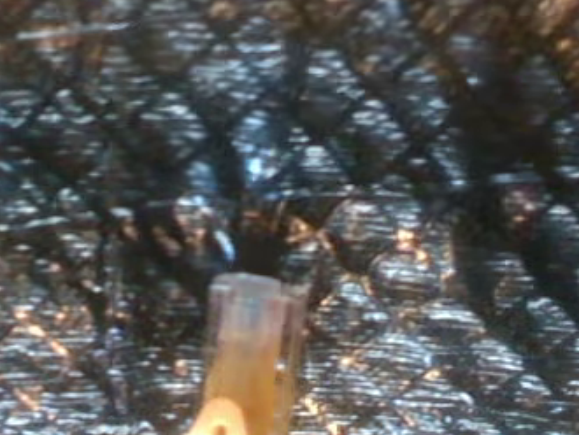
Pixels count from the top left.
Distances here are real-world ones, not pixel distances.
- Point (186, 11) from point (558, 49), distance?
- Straight line: 4.5 cm.
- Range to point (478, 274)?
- Estimated at 14.2 cm.
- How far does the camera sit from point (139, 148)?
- That's 13.1 cm.
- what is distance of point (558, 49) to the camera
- 13.3 cm, roughly.
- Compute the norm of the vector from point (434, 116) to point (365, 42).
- It comes to 1.3 cm.
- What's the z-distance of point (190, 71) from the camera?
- Point (190, 71) sits about 12.9 cm away.
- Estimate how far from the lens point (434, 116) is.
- 13.4 cm or so.
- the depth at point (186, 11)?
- Depth: 12.6 cm.
